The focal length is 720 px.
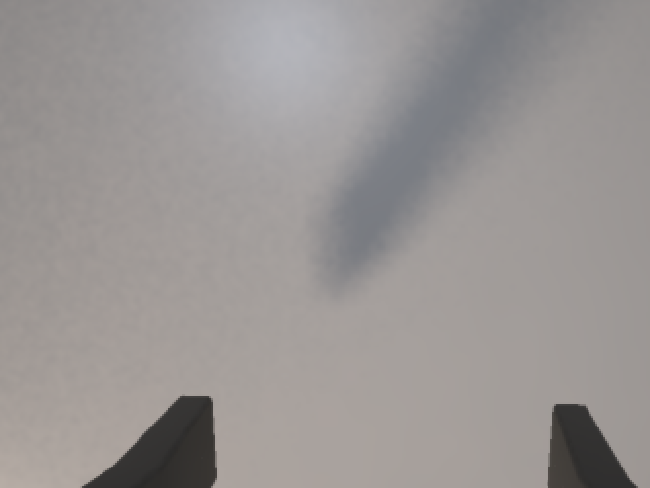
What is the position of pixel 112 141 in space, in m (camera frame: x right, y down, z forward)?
(-0.046, -0.023, 0.170)

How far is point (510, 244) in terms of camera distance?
17.3cm

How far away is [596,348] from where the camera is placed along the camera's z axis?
17.9 centimetres

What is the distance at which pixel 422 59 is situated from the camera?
162 millimetres

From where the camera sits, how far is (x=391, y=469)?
0.622 feet

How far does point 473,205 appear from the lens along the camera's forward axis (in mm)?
170

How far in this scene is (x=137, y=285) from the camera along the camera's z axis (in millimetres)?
179

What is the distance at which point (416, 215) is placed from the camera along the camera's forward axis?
0.17m

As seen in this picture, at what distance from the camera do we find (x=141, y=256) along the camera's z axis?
177 millimetres

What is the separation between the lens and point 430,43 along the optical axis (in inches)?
6.35
